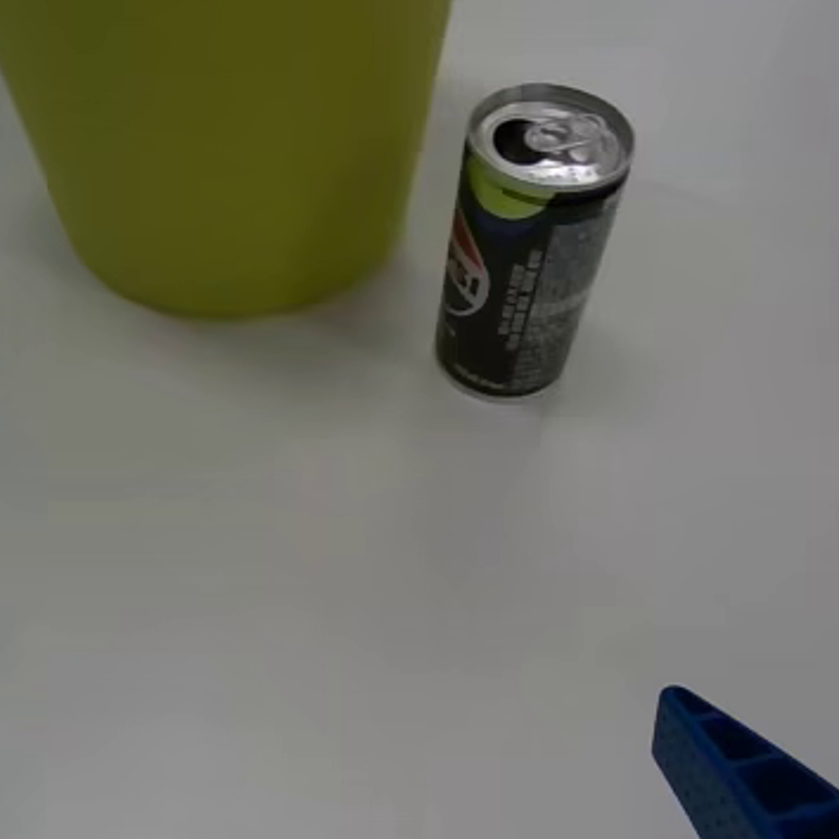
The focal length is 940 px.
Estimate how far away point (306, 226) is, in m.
0.35
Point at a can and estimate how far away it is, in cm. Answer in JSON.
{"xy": [539, 195], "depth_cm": 27.8}
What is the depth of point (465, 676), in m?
0.29
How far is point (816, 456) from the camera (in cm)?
33.8
